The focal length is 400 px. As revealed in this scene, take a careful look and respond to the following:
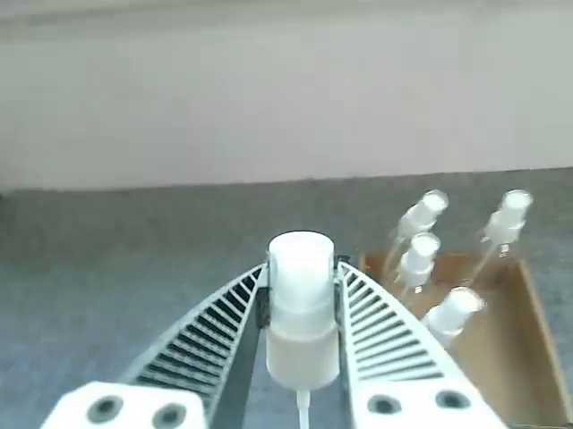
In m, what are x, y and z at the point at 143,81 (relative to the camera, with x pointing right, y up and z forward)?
(-0.163, 0.152, 0.468)

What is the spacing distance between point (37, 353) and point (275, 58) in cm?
39.7

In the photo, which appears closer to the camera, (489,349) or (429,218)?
(429,218)

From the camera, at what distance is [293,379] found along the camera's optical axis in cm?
13.0

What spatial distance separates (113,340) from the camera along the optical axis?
41.9cm

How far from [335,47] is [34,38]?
32.4cm

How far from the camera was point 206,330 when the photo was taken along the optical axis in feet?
0.333

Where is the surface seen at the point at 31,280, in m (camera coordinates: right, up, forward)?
(-0.304, -0.080, 0.486)

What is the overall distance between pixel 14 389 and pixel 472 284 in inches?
17.67

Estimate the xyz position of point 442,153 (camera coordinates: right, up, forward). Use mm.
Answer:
(199, 77, 515)

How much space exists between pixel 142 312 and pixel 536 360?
377 mm

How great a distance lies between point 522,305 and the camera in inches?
14.46

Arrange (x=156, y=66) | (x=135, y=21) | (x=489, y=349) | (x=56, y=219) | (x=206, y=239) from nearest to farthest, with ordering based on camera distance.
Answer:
(x=489, y=349)
(x=135, y=21)
(x=156, y=66)
(x=206, y=239)
(x=56, y=219)

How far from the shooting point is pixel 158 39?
43.1 cm

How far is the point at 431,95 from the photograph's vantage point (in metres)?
0.460

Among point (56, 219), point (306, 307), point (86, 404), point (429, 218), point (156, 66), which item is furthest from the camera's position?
point (56, 219)

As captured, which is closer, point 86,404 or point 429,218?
point 86,404

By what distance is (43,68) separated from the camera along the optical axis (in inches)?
18.17

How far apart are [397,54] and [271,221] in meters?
0.238

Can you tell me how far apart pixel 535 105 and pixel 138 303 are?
49.9 centimetres

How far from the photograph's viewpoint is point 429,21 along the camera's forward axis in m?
0.403

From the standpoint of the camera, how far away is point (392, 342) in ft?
0.310
